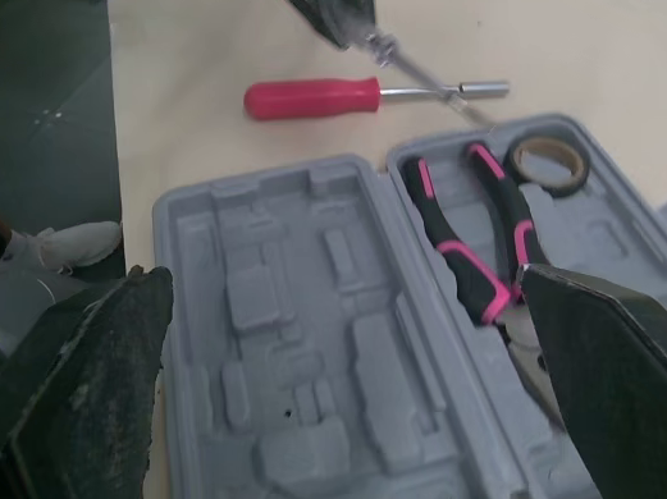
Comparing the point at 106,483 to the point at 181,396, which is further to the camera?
the point at 181,396

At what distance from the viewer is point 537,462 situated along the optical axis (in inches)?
7.98

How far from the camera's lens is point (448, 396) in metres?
0.209

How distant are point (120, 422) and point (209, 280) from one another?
0.178 metres

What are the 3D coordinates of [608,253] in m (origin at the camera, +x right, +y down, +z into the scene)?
(0.135, 0.002, 0.252)

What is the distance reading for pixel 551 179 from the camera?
0.915ft

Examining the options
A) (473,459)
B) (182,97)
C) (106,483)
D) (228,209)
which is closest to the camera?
(106,483)

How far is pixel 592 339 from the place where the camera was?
7.8 cm

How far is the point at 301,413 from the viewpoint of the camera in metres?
0.210

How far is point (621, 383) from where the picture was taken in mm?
71

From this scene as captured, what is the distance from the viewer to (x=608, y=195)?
0.887 feet

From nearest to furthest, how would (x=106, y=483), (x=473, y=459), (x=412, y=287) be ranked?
1. (x=106, y=483)
2. (x=473, y=459)
3. (x=412, y=287)

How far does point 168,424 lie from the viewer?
20.6cm

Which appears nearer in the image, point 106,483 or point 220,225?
point 106,483

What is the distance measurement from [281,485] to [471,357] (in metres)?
0.095

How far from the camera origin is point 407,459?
0.659 ft

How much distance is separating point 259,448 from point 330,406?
0.033 m

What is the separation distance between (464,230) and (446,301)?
4.4 cm

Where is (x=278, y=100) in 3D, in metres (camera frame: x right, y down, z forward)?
(-0.034, -0.093, 0.309)

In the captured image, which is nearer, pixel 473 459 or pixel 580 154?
pixel 473 459

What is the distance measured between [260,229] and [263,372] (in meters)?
0.077

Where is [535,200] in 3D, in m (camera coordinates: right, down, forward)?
(0.106, -0.026, 0.268)

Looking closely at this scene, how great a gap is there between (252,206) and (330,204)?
0.043 meters
